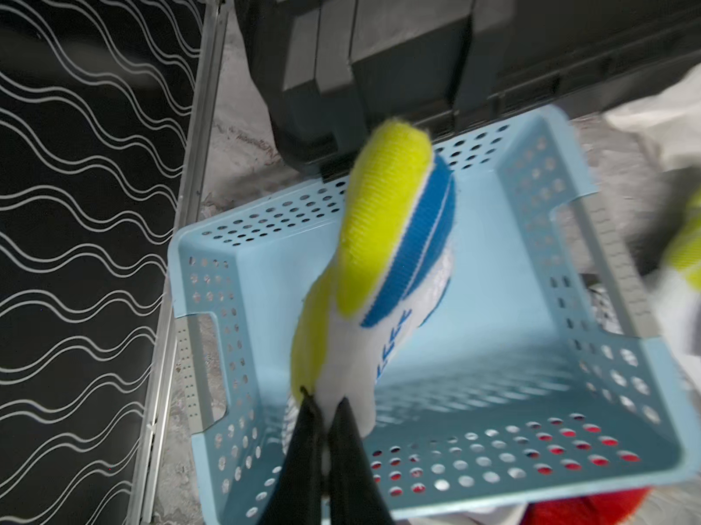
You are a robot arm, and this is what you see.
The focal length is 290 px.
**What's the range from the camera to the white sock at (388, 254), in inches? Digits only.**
3.5

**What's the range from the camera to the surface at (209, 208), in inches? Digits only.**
12.5

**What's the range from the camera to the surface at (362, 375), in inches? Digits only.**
3.5

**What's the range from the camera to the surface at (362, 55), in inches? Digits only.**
5.0

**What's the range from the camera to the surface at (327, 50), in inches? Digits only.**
5.0

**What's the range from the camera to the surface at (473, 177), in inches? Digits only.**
10.8

